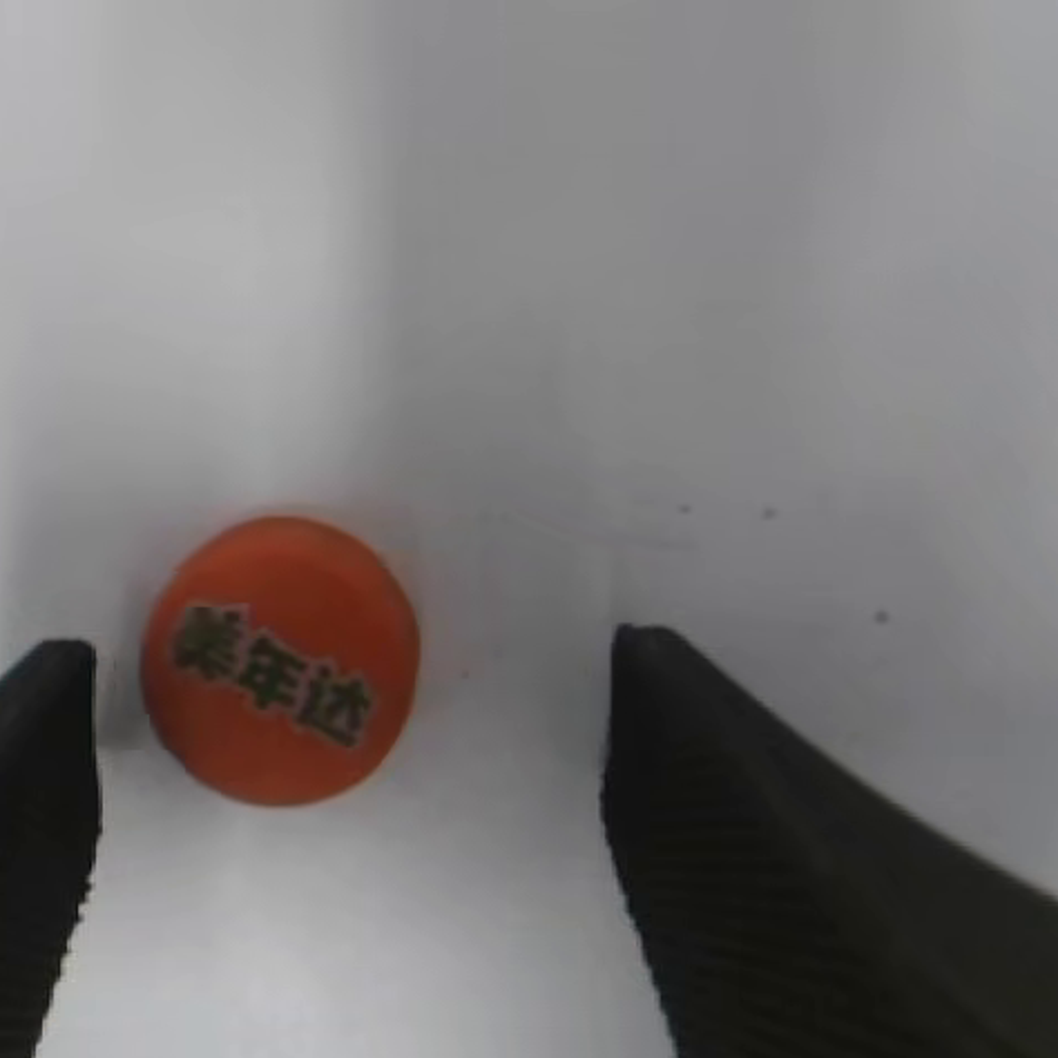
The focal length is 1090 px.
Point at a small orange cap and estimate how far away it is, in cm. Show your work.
Position in the image: (282, 635)
Endpoints: (218, 788), (345, 534)
Apparent size = sqrt((345 - 218)^2 + (788 - 534)^2) = 284 px
True size: about 2.6 cm
Depth = focal length * true size / apparent size = 1090 * 2.6 / 284 = 10.0 cm
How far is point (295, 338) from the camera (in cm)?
11.7
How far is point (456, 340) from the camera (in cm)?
11.5
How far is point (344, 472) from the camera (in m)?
0.118
